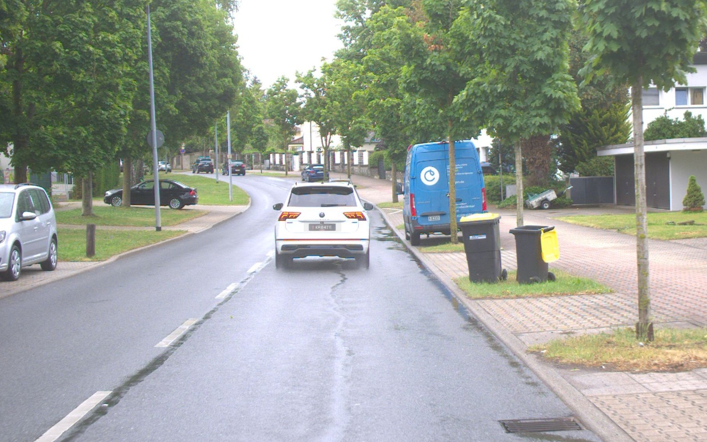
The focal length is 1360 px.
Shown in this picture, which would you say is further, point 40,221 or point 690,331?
point 40,221

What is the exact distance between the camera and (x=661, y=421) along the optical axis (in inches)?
349

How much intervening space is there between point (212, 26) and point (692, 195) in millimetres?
18963

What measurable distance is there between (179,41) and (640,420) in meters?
42.7

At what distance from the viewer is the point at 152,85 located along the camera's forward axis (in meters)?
49.5

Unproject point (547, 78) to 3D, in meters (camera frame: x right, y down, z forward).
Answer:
(2.93, -2.13, 20.41)

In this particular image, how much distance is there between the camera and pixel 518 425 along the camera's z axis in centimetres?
913

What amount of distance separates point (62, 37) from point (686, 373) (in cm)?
3280

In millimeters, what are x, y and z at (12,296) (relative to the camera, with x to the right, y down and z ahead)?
(-4947, 1090, 19704)

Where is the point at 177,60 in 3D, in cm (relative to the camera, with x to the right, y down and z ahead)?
(-655, -594, 5052)

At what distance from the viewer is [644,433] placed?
847cm

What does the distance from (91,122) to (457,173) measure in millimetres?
12952

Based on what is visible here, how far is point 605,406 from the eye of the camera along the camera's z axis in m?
9.52

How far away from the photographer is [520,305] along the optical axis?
1758 centimetres

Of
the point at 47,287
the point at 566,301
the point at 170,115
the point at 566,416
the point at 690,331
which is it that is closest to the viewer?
the point at 566,416

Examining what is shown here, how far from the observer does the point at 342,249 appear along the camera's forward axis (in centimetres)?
2486

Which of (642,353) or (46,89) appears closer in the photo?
(642,353)

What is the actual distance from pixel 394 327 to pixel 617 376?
4.96 meters

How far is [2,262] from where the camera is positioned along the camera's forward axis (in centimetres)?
2221

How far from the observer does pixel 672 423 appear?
8.73 meters

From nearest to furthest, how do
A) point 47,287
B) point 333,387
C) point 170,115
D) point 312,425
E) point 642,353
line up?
point 312,425 < point 333,387 < point 642,353 < point 47,287 < point 170,115

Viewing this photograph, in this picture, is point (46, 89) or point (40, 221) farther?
point (46, 89)

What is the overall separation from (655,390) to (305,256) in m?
15.1
